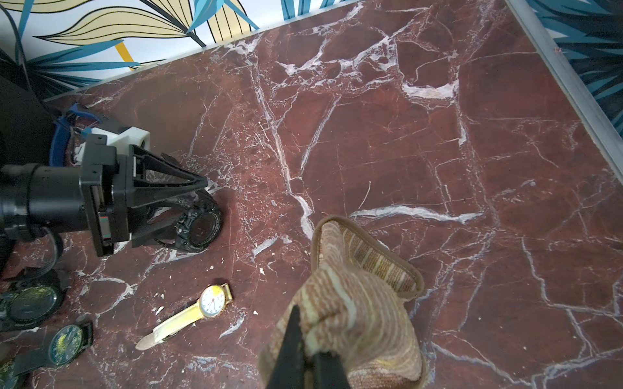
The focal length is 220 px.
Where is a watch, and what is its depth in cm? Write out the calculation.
Position in the image: (215, 299)
Opposite edges: (155, 345), (229, 288)
Apparent span = √((229 - 155)² + (345 - 288)²) = 93 px
Physical span ≈ 10.1 cm
Depth = focal length · physical span / apparent span = 220 · 10.1 / 93 = 23.9 cm
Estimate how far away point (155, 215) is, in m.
0.23
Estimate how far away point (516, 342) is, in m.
0.19
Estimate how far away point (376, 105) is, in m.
0.29
